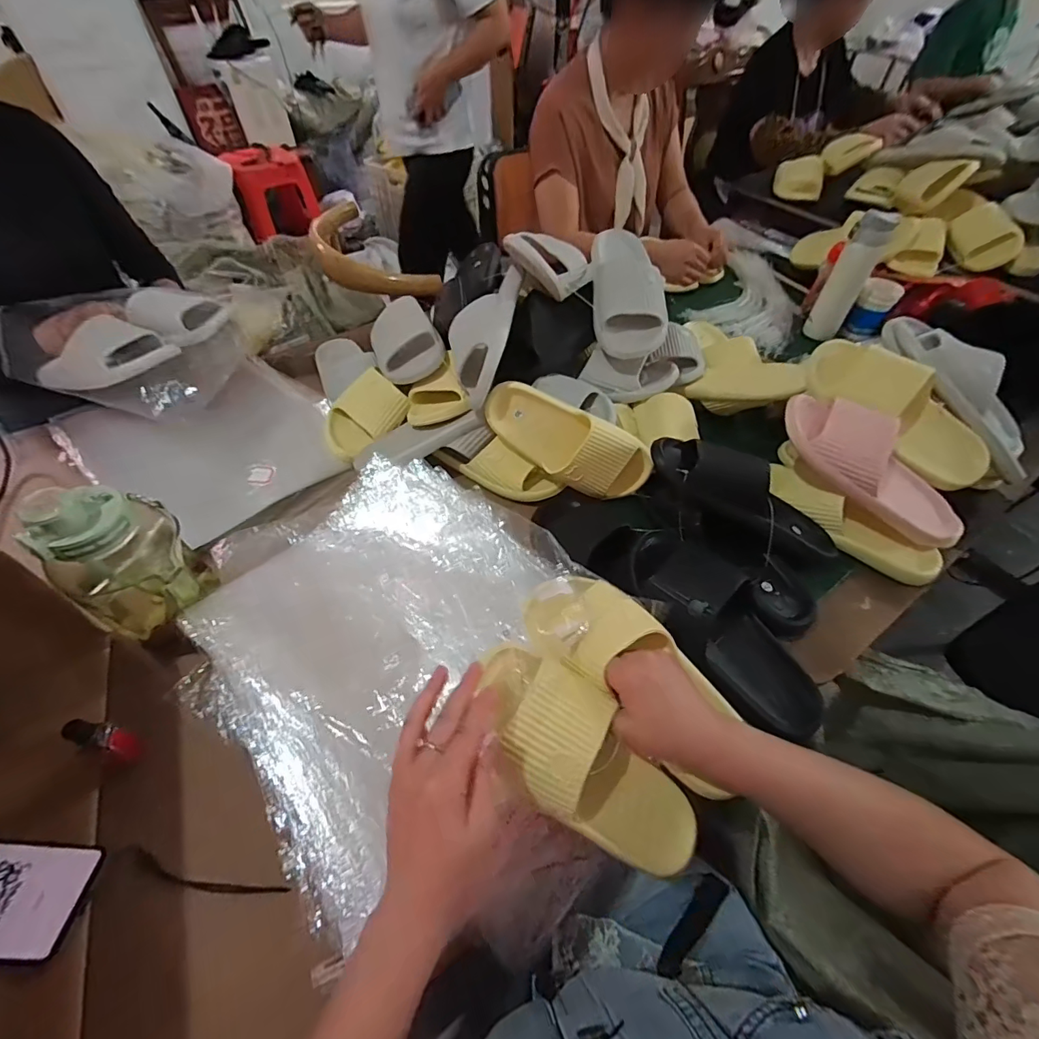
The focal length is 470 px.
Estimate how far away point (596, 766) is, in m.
0.372
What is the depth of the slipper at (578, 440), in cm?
66.2
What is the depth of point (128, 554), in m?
0.438
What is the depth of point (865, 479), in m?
0.573
